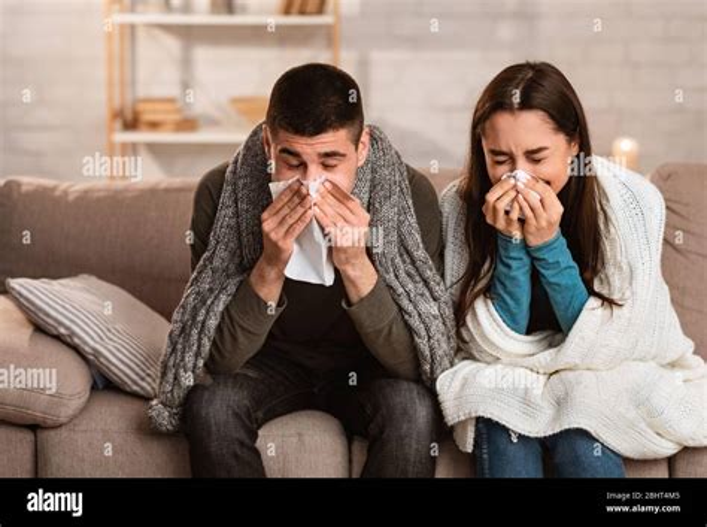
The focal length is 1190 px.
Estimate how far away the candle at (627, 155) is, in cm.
386.6
